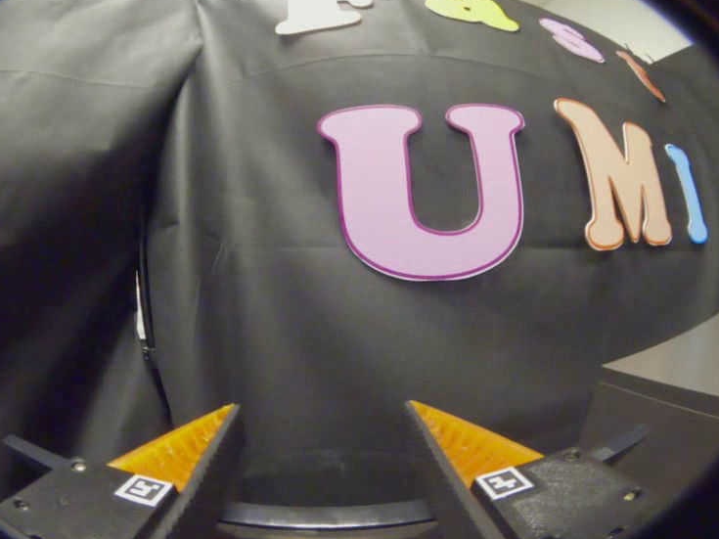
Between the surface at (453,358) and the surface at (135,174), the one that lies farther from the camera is the surface at (453,358).
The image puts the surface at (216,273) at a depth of 0.377 m.
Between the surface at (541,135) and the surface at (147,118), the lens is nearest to the surface at (147,118).
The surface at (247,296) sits 0.402 m from the camera.
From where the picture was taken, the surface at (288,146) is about 0.425 m away.
